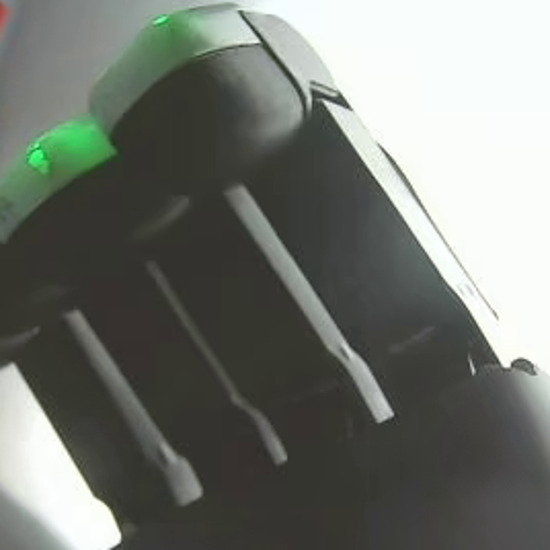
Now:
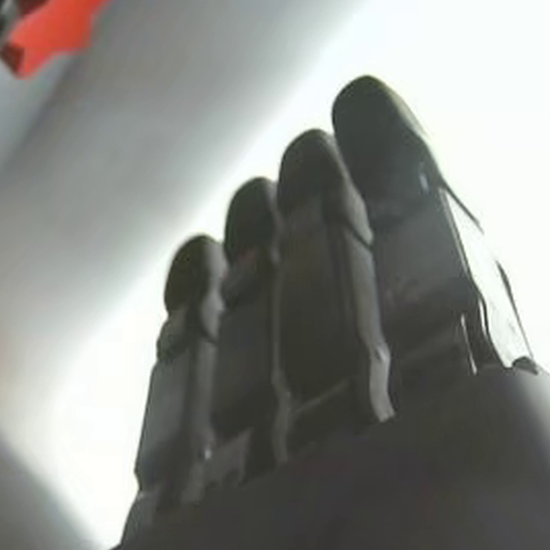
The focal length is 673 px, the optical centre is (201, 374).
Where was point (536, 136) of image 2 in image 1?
[470, 110]
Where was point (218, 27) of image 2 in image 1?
[124, 42]
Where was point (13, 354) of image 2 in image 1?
out of view
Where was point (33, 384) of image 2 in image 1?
[9, 424]
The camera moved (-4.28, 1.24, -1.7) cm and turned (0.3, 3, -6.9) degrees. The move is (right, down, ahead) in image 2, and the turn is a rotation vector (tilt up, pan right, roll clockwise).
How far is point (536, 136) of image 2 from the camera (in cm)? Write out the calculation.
Match in image 1: (470, 110)
Lens distortion: small
Corrected for the turn = (470, 110) rotated by (-0.3, -3, 6.9) degrees = (458, 151)
Disparity in x = 458 - 536 = -78 px
Pixels from centre = 458 - 201 = 257 px
Depth = (focal length × move right - pixels from centre × move ahead) / disparity = (673 × (-4.28) - 257 × (-1.7)) / (-78) = (-2880.44 - (-436.9)) / (-78) = -2443.54 / (-78) = 31.3 cm
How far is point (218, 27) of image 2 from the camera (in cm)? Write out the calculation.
Match in image 1: (124, 42)
Lens distortion: small
Corrected for the turn = (124, 42) rotated by (-0.3, -3, 6.9) degrees = (129, 35)
Disparity in x = 129 - 218 = -89 px
Pixels from centre = 129 - 201 = -72 px
Depth = (focal length × move right - pixels from centre × move ahead) / disparity = (673 × (-4.28) - (-72) × (-1.7)) / (-89) = (-2880.44 - 122.4) / (-89) = -3002.84 / (-89) = 33.7 cm
